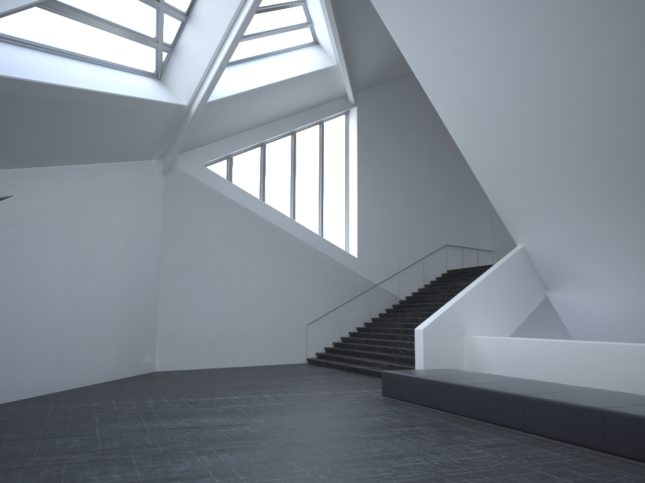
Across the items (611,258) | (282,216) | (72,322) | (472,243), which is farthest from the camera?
(472,243)

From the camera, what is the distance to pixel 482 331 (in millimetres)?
14654

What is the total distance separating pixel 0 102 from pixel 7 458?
215 inches

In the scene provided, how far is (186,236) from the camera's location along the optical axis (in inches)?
644

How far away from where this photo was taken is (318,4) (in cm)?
1517

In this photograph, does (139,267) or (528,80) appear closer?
(528,80)

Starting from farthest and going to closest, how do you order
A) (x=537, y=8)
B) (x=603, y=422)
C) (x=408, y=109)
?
1. (x=408, y=109)
2. (x=537, y=8)
3. (x=603, y=422)

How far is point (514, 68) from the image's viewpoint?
10999 millimetres

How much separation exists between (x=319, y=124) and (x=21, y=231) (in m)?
12.7

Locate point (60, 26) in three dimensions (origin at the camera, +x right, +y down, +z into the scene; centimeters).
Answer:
(-475, -391, 1015)

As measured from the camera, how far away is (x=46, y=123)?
10.0 metres

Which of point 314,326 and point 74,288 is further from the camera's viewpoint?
point 314,326

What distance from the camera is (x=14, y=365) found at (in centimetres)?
988

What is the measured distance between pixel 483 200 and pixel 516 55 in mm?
15971

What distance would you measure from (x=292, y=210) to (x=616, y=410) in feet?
48.3

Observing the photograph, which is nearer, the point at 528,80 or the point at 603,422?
the point at 603,422

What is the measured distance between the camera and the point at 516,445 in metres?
6.62

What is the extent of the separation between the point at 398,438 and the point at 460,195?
63.4 ft

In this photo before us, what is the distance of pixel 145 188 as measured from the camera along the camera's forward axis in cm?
1494

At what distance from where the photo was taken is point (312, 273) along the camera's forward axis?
1922 centimetres

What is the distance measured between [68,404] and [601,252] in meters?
12.5

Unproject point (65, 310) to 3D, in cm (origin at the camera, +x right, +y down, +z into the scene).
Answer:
(-523, 141, 1139)

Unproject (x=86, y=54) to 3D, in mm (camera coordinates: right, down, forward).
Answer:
(-4809, -3820, 11387)
